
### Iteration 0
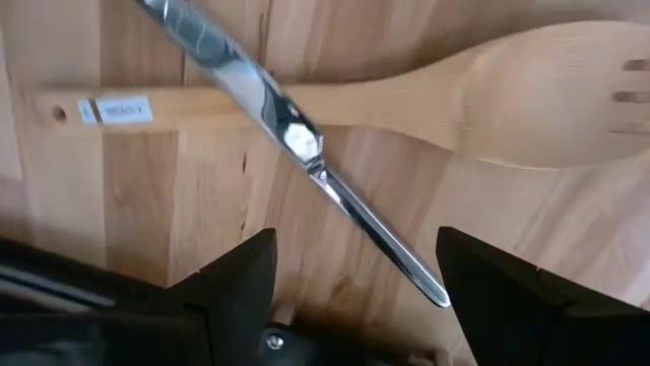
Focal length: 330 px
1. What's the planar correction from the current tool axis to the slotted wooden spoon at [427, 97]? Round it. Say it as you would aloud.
Three centimetres to the right, then four centimetres up
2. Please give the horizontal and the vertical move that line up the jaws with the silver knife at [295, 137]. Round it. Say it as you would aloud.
Three centimetres to the left, then two centimetres up

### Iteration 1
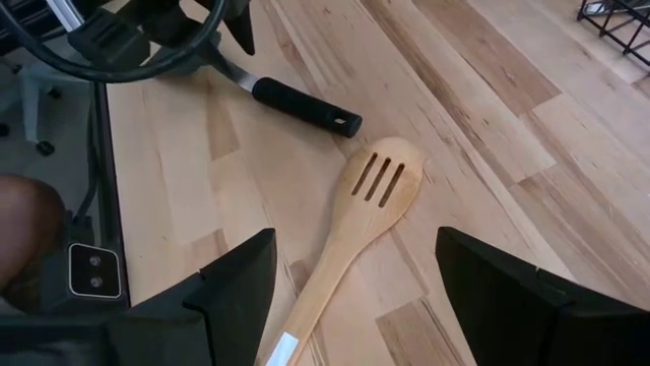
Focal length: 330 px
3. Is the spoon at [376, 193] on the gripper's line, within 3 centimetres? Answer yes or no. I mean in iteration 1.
No
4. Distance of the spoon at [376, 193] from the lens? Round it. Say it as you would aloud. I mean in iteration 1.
Twenty-seven centimetres
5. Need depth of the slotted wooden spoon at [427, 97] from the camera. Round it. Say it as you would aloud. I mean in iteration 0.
Fifteen centimetres
